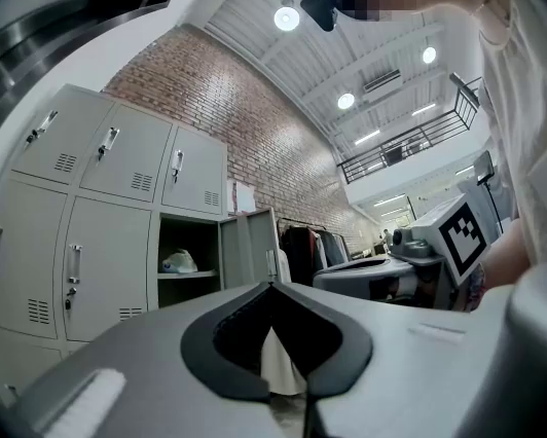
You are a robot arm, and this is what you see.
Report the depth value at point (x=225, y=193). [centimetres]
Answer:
About 72.7 centimetres.
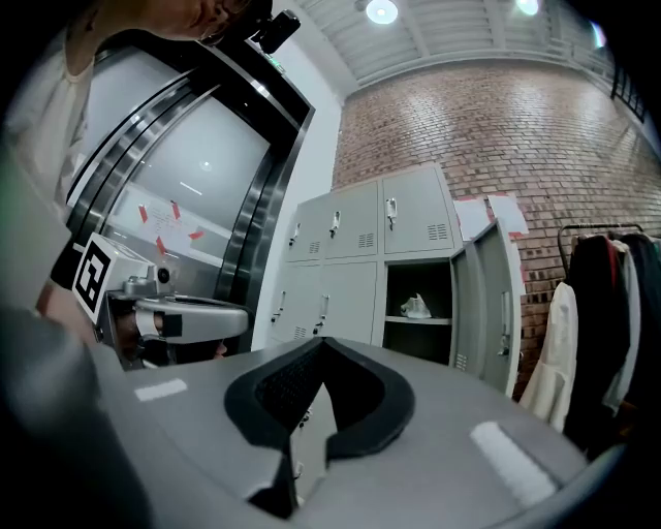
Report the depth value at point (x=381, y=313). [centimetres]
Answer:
About 54.1 centimetres.
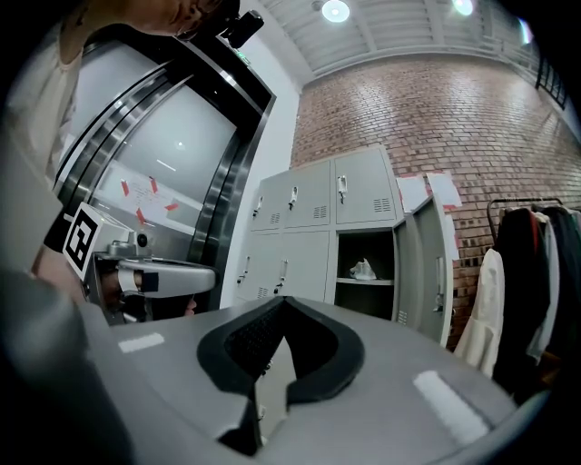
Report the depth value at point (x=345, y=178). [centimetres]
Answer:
About 66.3 centimetres.
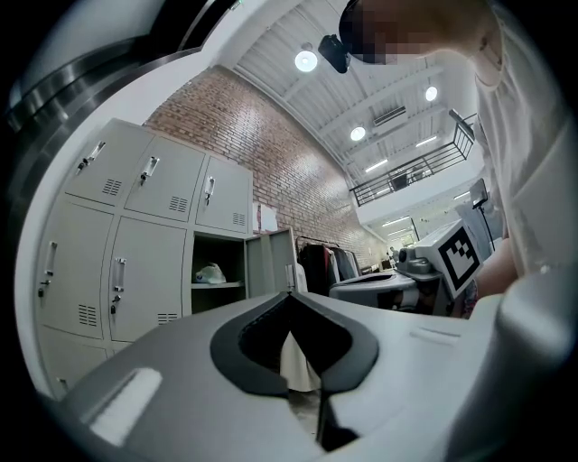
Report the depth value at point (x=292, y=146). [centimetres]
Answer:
About 247.8 centimetres.
